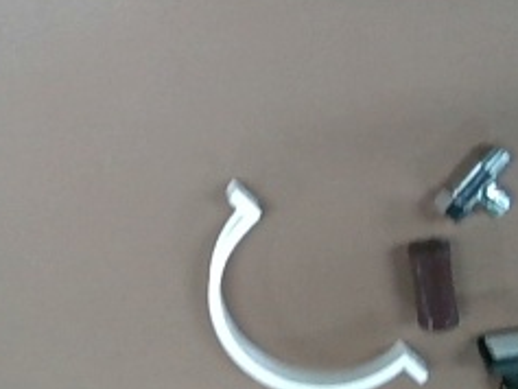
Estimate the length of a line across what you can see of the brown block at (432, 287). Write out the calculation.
True size: about 6.6 cm
Endpoints: (427, 239), (438, 330)
Size in pixels = sqrt((438 - 427)^2 + (330 - 239)^2) = 92 px
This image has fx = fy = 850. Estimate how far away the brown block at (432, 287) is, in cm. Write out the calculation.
Depth = focal length * true size / size in pixels = 850 * 6.6 / 92 = 61.0 cm
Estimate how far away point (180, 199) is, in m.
0.606
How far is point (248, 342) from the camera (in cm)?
62.9
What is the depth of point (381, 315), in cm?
62.4
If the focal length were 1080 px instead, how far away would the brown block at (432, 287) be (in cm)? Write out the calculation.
Depth = focal length * true size / size in pixels = 1080 * 6.6 / 92 = 77.5 cm
